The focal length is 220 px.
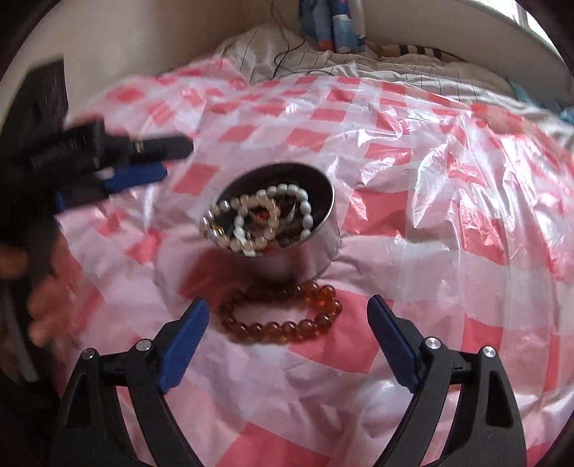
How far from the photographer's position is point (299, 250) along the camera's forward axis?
13.3 cm

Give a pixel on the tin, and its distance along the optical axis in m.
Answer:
(323, 244), 0.146 m

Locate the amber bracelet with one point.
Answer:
(280, 314)

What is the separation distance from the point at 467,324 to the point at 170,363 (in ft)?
0.55

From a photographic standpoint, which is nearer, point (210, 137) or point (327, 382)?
point (327, 382)

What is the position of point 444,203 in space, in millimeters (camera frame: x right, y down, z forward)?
(142, -34, 162)

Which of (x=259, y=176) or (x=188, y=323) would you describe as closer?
(x=188, y=323)

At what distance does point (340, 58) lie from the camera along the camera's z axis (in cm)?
54.8

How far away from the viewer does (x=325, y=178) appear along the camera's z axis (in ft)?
0.51

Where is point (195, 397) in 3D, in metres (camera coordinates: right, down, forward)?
(-0.062, 0.105, 0.112)

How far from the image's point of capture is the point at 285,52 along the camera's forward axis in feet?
1.85

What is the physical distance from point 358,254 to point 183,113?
1.420 feet

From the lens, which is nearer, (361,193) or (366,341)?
(366,341)

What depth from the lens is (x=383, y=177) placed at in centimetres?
20.7

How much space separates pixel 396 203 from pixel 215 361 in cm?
19.3

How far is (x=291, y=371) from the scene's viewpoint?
0.384 ft

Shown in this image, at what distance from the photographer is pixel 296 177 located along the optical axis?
185 mm

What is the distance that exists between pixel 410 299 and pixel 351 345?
0.05 m

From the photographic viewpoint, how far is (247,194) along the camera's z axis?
19.5 cm
